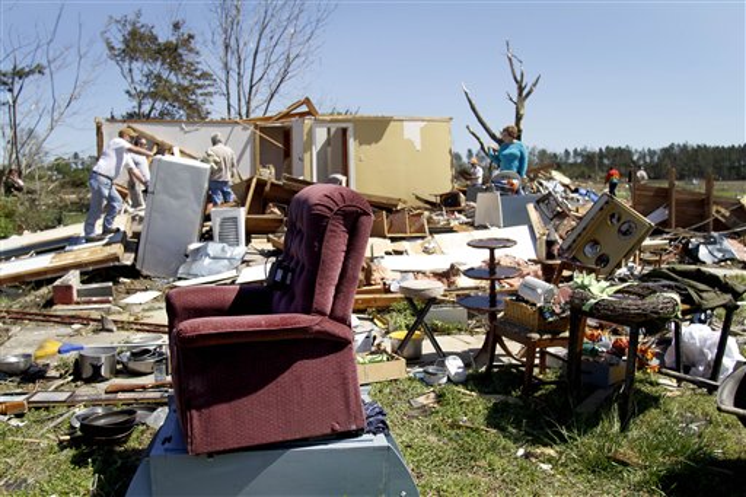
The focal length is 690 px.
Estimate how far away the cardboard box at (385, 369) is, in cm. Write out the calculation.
Endpoints: (357, 375), (407, 366)
Actual size: about 36.8 cm
Apparent size = sqrt((407 - 357)^2 + (375 - 366)^2) = 51 px
Depth = focal length * actual size / apparent size = 690 * 36.8 / 51 = 497.9 cm
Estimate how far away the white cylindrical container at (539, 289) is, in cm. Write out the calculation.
Endpoints: (518, 285), (554, 298)
Actual size: about 26.2 cm
Apparent size = sqrt((554 - 518)^2 + (298 - 285)^2) = 38 px
Depth = focal length * actual size / apparent size = 690 * 26.2 / 38 = 475.7 cm
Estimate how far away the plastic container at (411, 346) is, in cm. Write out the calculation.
Endpoints: (387, 336), (423, 336)
Actual size: about 29.5 cm
Apparent size = 423 - 387 = 36 px
Depth = focal length * actual size / apparent size = 690 * 29.5 / 36 = 565.4 cm
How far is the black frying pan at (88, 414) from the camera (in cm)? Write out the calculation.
Endpoints: (72, 428), (112, 406)
Actual size: about 27.6 cm
Apparent size = sqrt((112 - 72)^2 + (428 - 406)^2) = 46 px
Depth = focal length * actual size / apparent size = 690 * 27.6 / 46 = 414.0 cm
